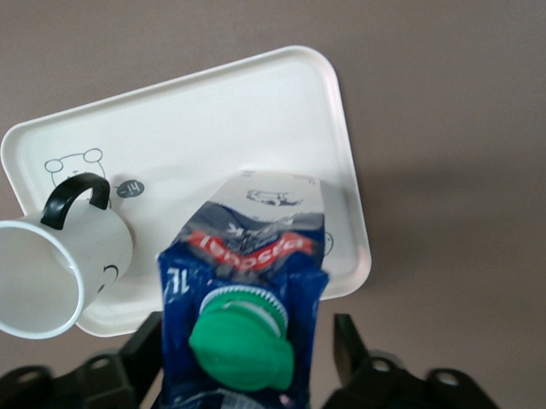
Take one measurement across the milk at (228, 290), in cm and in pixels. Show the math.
True size ≈ 5.6 cm
Opposite edges: (162, 290), (322, 290)
Size in the image = 322 − 162 = 160 px
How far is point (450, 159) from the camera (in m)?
0.277
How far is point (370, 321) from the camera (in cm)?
32.0
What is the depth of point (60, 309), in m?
0.274
